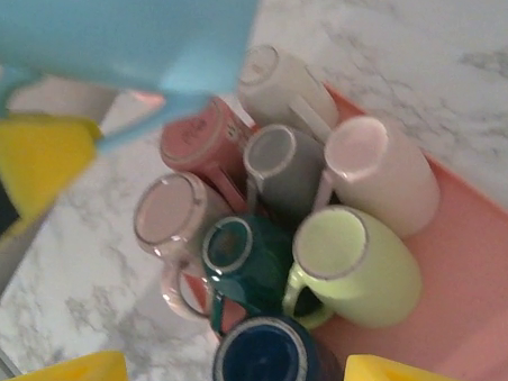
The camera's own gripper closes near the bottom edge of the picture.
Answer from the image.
[INFO] the dark blue mug @ (262, 370) distance from viewpoint: 0.320 m.
[INFO] TCP lateral offset to the dark blue mug @ (262, 370): 0.018 m right.
[INFO] side offset from the gripper to the pale green mug @ (357, 268): 0.081 m right.
